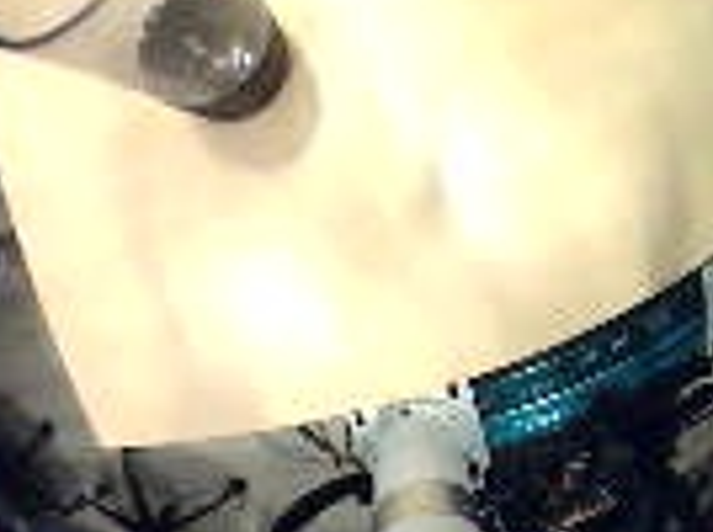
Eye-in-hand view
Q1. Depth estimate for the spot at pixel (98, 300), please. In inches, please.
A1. 15.5 in.

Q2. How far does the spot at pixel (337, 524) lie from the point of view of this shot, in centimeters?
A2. 135.3 cm.

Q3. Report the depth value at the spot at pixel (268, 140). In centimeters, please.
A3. 35.7 cm.

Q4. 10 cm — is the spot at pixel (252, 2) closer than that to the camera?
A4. No.

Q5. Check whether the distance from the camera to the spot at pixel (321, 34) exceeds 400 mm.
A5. No.

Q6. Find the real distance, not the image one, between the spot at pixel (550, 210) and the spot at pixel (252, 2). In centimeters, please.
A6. 31.1 cm.

